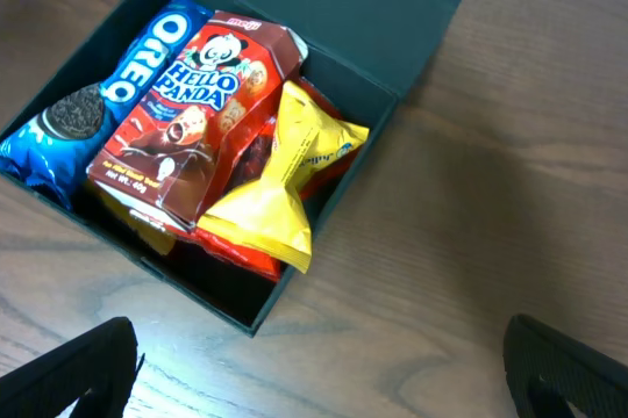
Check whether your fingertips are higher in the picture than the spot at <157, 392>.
yes
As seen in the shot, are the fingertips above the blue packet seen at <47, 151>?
no
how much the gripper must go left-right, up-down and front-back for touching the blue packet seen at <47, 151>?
left 0.152 meters, up 0.012 meters, forward 0.133 meters
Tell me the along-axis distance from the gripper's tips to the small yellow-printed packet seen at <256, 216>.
0.119 meters
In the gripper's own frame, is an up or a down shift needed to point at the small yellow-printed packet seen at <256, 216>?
down
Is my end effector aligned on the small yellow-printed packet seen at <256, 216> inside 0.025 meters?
no
